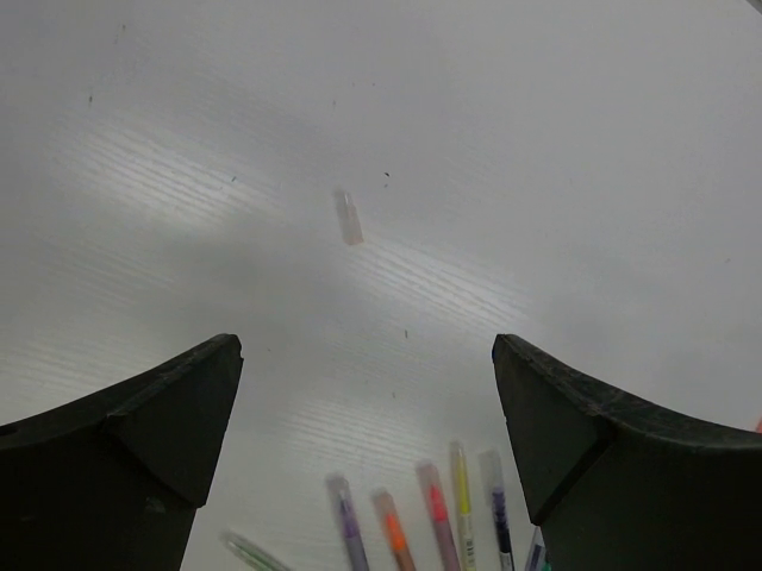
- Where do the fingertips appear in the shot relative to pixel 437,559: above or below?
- Above
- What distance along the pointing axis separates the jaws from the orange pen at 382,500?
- Around 0.010m
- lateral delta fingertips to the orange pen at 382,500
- 0.005m right
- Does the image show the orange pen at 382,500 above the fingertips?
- No
